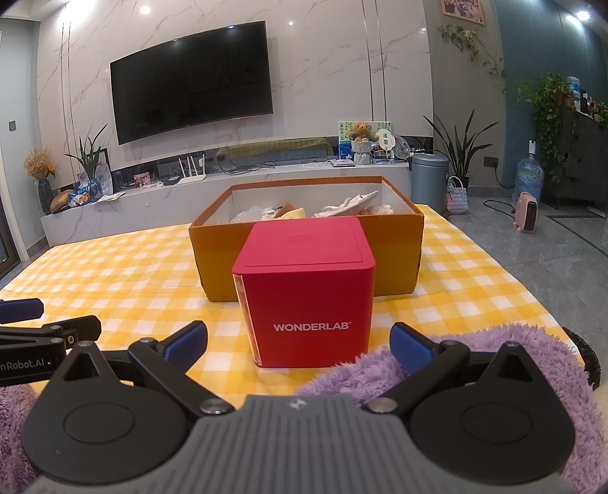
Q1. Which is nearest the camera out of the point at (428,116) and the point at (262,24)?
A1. The point at (262,24)

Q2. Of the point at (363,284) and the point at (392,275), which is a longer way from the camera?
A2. The point at (392,275)

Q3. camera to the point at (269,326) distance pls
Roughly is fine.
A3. 0.2 metres

